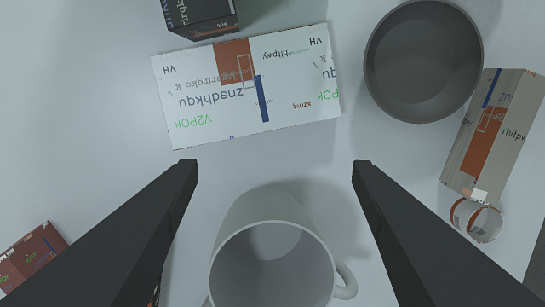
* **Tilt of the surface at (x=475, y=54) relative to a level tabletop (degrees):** 66
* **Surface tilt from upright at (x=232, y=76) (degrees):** 90
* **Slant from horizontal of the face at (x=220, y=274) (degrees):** 86
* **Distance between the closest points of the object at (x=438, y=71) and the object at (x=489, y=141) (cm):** 1.4
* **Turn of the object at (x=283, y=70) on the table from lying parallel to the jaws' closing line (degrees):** 11
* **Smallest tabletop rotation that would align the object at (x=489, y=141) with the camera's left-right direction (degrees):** 72
